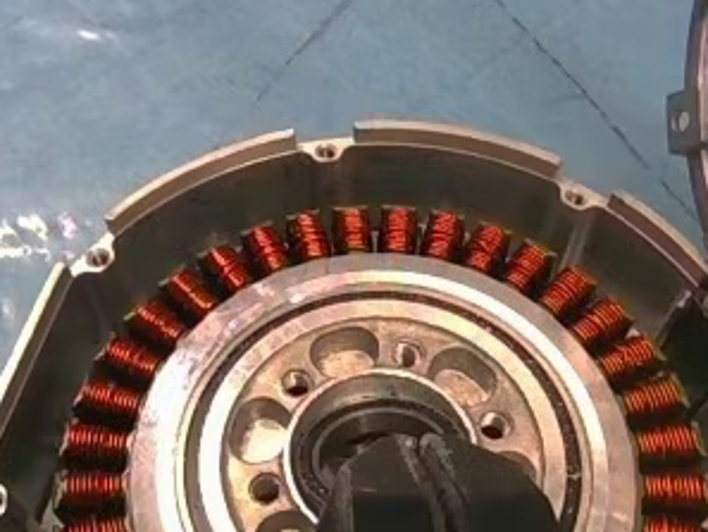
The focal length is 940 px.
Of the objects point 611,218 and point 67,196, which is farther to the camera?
point 67,196

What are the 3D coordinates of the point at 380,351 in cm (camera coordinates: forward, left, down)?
(11.8, -0.3, 1.1)

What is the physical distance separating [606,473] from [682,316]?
0.025 meters

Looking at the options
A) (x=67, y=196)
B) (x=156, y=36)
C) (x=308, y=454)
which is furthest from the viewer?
(x=156, y=36)

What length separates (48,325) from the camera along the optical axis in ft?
0.393

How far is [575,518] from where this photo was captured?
10.6 cm

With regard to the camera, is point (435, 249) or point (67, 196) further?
point (67, 196)

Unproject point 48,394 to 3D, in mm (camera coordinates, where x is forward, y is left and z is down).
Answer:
(121, 40, 17)

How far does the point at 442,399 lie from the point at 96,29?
0.388 ft

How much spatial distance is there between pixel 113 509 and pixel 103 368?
20 millimetres

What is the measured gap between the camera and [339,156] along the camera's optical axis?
131 mm

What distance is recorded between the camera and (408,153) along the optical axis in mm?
131

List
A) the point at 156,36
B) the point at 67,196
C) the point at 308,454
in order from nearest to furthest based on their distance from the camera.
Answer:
the point at 308,454, the point at 67,196, the point at 156,36

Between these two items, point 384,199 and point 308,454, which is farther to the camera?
point 384,199

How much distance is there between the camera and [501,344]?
0.118 metres

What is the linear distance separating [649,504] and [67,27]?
145 millimetres

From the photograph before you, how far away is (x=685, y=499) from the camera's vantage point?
0.361 ft

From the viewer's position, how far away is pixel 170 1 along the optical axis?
0.197 meters

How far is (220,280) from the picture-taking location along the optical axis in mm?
124

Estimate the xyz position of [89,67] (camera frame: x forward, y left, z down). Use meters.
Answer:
(0.187, 0.052, -0.038)

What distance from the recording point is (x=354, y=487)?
8.2 cm

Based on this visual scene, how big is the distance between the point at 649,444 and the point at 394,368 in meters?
0.032
